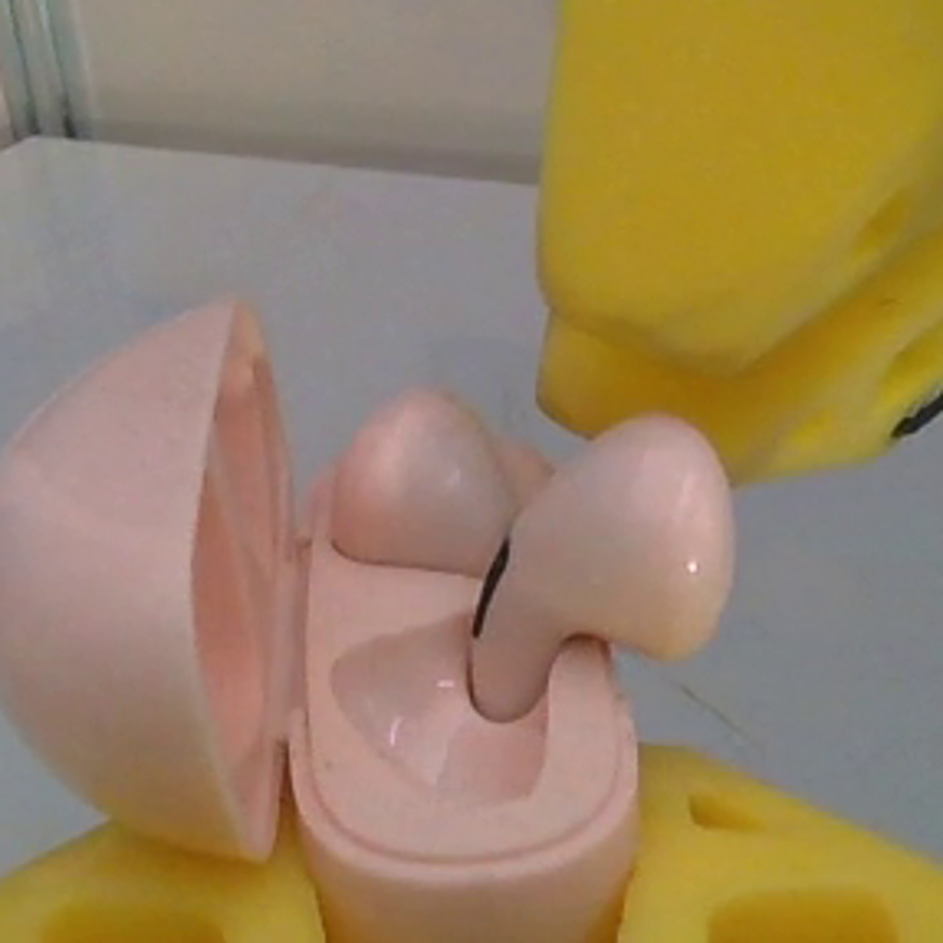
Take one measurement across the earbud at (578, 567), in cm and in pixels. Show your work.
True span ≈ 1.6 cm
Edges: (480, 603), (730, 512)
Apparent span = sqrt((730 - 480)^2 + (603 - 512)^2) = 266 px
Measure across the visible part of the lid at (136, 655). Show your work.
True span ≈ 3.0 cm
Edges: (136, 343), (136, 829)
Apparent span = 829 - 343 = 486 px
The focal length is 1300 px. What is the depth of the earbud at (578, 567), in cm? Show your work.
Distance from the camera = focal length * true span / apparent span = 1300 * 1.6 / 266 = 7.8 cm
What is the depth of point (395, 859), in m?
0.068
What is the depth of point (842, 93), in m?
0.072
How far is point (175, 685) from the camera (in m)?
0.064
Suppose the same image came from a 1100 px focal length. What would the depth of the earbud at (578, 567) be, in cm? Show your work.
Distance from the camera = focal length * true span / apparent span = 1100 * 1.6 / 266 = 6.6 cm
